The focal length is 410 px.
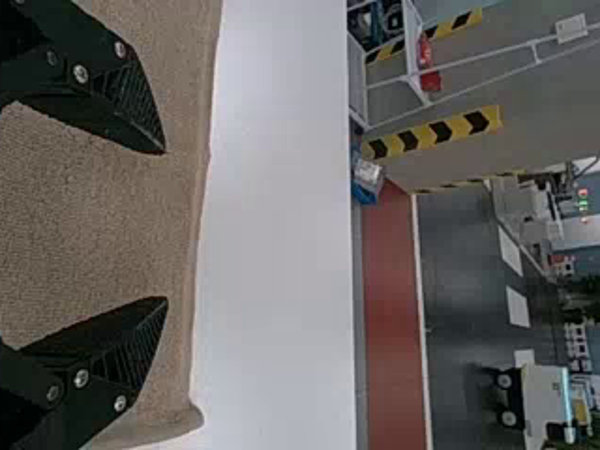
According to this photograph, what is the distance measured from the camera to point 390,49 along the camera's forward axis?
247.2cm

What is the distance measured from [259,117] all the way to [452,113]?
78.96 inches

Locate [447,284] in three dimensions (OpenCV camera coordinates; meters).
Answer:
(1.318, 0.528, 3.590)

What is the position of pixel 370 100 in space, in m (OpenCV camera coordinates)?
(0.430, -0.761, 2.462)

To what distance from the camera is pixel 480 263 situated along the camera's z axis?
4.851 m

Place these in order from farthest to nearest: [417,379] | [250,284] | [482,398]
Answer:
[482,398] > [417,379] > [250,284]

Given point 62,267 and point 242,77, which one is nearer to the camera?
point 62,267

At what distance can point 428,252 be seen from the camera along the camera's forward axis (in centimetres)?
330.0

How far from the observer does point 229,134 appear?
36.9 cm

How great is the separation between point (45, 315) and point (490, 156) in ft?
8.475

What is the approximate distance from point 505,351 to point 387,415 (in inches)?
148.09

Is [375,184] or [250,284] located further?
[375,184]

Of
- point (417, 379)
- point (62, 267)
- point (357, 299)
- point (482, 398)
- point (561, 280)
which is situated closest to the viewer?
point (62, 267)

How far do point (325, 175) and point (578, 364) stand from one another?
583.62 inches

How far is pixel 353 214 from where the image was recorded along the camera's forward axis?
229.0cm

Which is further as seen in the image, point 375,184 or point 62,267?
point 375,184

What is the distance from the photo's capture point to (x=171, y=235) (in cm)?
28.7

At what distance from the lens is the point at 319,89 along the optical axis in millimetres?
511

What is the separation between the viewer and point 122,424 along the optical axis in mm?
236

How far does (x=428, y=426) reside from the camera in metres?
2.726

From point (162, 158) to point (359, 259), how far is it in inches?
79.62

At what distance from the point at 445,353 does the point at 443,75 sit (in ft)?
7.092

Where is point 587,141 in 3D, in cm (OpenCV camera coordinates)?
(161.2, -46.8, 219.7)
